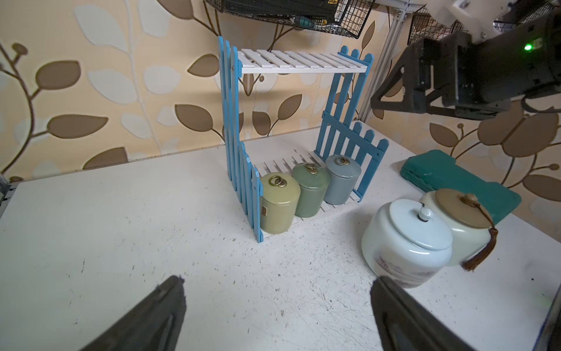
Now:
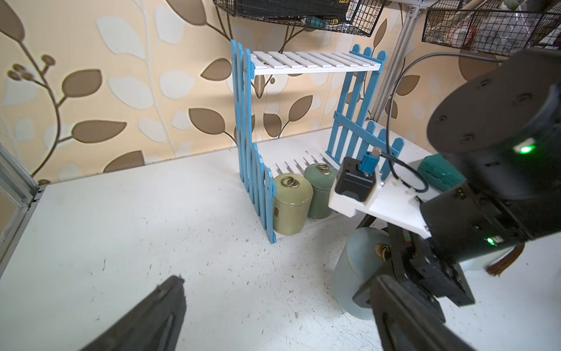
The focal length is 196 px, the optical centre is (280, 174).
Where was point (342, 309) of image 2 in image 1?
[326, 306]
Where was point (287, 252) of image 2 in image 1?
[274, 251]
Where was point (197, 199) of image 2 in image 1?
[183, 198]
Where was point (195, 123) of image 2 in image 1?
[181, 119]
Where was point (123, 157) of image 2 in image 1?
[104, 154]
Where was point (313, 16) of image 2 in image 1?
[302, 15]
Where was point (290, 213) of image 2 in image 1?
[278, 212]
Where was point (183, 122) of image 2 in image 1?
[169, 118]
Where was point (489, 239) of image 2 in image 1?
moved
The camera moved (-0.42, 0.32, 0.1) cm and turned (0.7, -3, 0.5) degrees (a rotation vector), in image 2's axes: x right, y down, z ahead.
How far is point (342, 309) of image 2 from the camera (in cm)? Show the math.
In image 1: (326, 306)
Lens distortion: small, but non-square pixels can throw off triangulation
Depth by eye ≈ 31.2 cm
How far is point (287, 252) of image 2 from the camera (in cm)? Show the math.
In image 1: (274, 251)
Lens distortion: small
Corrected for the turn = (274, 251) rotated by (-0.7, 3, -0.5) degrees = (285, 254)
Shift in x = 285 − 287 = -2 px, too small to triangulate
Depth by eye ≈ 37.7 cm
